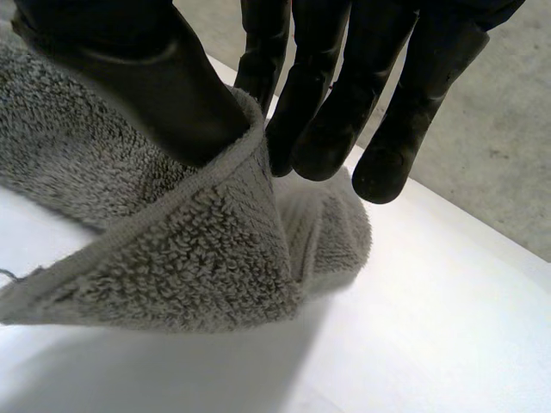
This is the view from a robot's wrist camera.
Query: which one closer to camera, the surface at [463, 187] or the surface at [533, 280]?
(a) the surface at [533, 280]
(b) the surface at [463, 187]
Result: (a)
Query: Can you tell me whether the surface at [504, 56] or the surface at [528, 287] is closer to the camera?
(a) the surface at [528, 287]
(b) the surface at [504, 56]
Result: (a)
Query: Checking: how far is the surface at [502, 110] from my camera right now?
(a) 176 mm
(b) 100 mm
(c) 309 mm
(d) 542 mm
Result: (d)
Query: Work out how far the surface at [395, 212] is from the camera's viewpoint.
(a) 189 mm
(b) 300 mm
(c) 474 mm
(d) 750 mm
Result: (c)
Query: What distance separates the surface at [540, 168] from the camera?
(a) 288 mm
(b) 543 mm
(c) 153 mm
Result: (b)
